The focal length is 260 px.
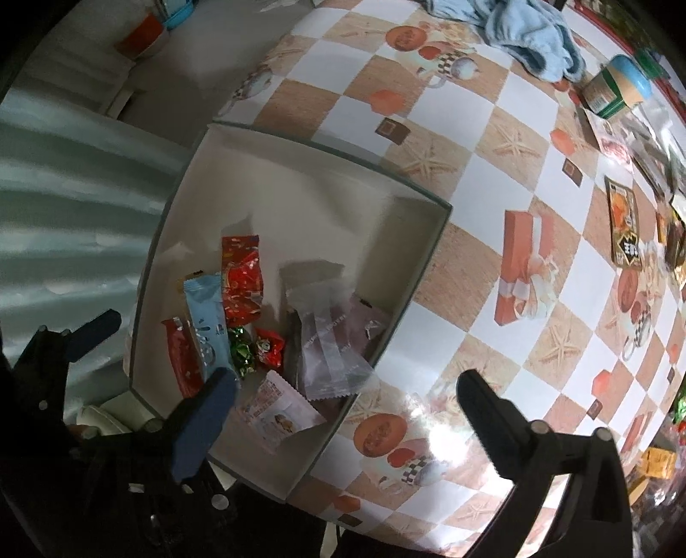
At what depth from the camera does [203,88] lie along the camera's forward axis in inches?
30.58

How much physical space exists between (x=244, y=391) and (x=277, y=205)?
15.5cm

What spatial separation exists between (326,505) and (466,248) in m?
0.281

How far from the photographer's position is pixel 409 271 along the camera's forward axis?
0.183 metres

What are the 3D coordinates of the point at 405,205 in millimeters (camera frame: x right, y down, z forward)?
(44, -63, 179)

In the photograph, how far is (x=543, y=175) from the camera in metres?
0.161

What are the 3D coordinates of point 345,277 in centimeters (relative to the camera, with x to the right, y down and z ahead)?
(0.1, -1.2, 18.9)

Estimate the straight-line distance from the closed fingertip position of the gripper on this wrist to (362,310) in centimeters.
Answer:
6.1

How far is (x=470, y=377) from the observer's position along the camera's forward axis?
0.306ft

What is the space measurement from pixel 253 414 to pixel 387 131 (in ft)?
0.818

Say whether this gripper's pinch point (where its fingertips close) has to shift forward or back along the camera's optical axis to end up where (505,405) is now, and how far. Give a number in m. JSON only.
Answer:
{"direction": "back", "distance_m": 0.054}

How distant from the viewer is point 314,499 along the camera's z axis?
0.711 ft

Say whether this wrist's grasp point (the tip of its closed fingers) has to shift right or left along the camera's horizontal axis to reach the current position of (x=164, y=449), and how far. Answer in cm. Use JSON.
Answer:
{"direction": "left", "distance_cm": 5.7}

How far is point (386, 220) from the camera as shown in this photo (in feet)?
0.598

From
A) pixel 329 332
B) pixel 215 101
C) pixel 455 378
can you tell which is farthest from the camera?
pixel 215 101

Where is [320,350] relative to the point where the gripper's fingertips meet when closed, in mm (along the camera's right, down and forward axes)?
(-16, -2, 31)

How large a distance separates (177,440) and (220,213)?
0.186 m

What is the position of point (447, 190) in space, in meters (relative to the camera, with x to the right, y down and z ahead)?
(0.076, -0.077, 0.177)

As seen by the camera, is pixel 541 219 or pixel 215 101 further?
pixel 215 101

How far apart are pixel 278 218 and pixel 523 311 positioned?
0.667 ft

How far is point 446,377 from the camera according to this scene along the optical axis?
18.8 centimetres

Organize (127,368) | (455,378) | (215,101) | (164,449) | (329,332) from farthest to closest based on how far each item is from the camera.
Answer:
(215,101) → (127,368) → (455,378) → (329,332) → (164,449)

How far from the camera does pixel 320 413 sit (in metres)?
0.190

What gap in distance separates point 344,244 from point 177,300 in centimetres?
16.3

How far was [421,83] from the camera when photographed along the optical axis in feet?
0.560

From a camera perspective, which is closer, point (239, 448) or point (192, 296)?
point (192, 296)

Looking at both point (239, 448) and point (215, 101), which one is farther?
point (215, 101)
